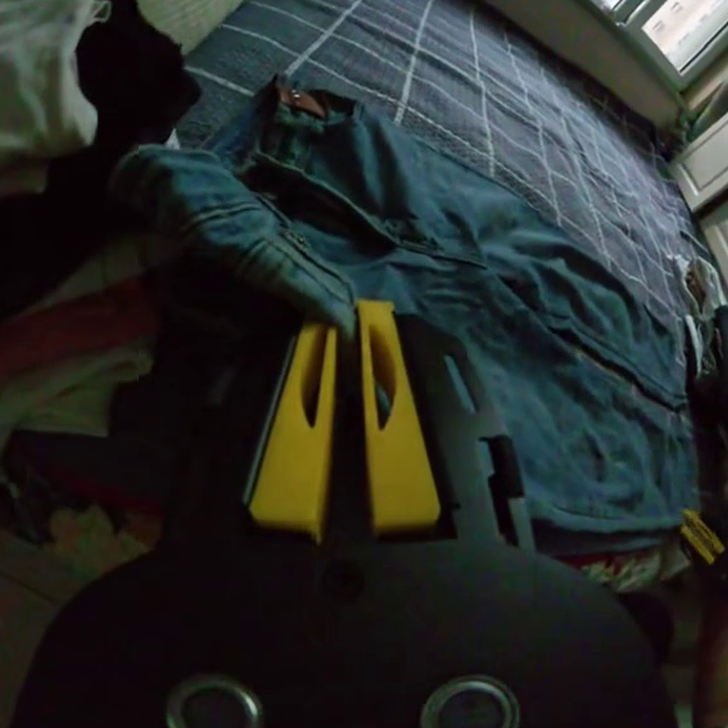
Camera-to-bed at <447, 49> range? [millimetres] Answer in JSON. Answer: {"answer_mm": 727}
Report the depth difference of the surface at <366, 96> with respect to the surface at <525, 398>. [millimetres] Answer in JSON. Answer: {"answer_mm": 84}
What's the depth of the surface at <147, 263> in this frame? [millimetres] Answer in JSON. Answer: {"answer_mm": 208}
